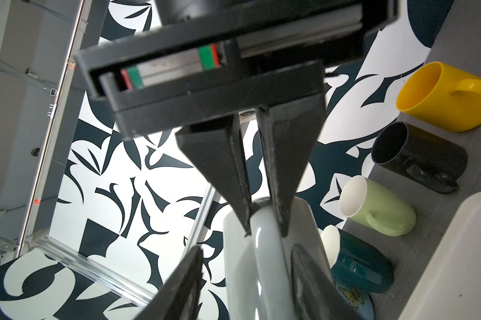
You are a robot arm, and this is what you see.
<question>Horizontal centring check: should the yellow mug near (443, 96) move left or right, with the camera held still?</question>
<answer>left</answer>
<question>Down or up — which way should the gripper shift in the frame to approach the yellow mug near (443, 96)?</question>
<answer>up</answer>
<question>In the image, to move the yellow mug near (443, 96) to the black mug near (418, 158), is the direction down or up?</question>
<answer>down</answer>
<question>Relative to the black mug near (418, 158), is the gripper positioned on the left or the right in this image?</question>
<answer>left</answer>
